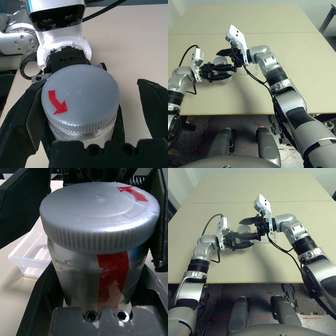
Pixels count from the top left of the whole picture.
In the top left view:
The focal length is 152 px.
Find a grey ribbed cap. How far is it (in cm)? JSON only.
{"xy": [81, 99], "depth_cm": 9.3}
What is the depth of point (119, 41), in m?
0.409
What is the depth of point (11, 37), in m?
0.190
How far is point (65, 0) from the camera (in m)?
0.120
